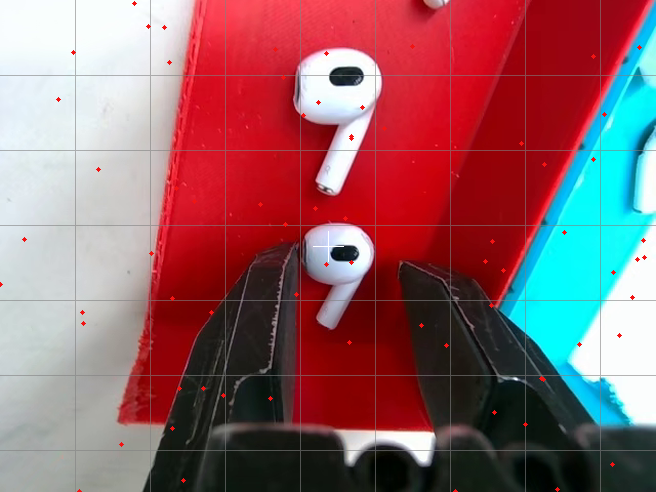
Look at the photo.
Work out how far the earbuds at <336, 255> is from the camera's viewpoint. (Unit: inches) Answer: 3.7 in
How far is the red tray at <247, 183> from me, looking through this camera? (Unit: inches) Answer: 3.7 in
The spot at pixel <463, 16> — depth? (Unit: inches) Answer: 3.5 in
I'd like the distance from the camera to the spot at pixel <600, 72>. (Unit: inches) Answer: 2.9 in
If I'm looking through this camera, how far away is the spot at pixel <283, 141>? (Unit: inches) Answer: 3.6 in
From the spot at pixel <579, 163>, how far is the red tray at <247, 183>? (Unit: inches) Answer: 2.7 in
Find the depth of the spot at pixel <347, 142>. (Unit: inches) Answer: 3.5 in
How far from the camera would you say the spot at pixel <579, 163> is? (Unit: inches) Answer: 3.0 in
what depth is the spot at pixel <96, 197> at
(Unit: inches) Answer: 3.5 in
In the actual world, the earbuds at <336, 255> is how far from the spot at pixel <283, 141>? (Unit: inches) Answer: 1.1 in
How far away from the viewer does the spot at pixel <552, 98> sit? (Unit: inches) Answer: 3.2 in
